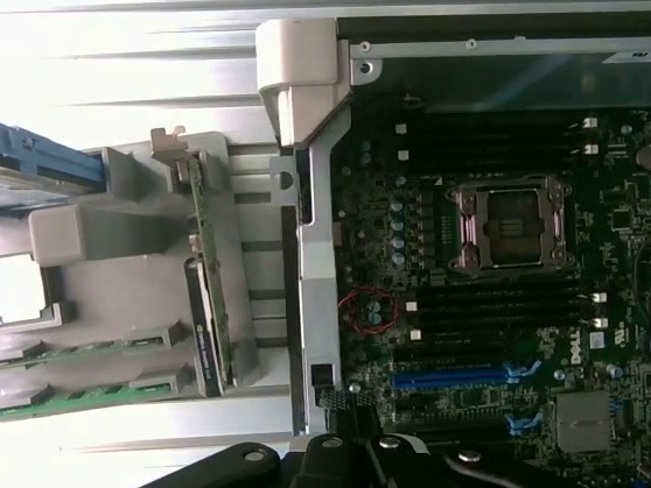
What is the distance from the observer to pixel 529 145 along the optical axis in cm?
35.9

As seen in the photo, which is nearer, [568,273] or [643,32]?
[643,32]

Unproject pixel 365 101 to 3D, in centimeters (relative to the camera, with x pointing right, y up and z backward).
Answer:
(2.7, 9.4, -30.3)

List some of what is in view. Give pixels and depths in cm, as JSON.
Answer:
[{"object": "square silver processor chip", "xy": [15, 290], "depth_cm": 35.1}, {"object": "processor socket", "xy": [510, 226], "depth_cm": 35.8}, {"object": "blue-labelled hard drive", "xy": [25, 156], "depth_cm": 23.8}]

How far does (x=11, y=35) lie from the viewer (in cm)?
36.9

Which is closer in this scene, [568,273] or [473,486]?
[473,486]

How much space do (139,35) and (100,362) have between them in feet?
0.879

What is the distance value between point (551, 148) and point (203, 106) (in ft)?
0.922

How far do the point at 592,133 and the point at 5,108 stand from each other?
47.0 centimetres

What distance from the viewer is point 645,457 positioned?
0.372 m

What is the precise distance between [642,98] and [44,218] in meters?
0.405

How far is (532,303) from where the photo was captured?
0.363 metres

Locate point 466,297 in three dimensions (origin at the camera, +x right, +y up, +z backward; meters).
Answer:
(0.110, -0.042, -0.361)

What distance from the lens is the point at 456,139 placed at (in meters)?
0.357

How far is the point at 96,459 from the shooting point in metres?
0.377

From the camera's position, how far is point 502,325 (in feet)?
1.192

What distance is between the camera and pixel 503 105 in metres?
0.343

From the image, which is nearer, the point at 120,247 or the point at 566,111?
the point at 120,247
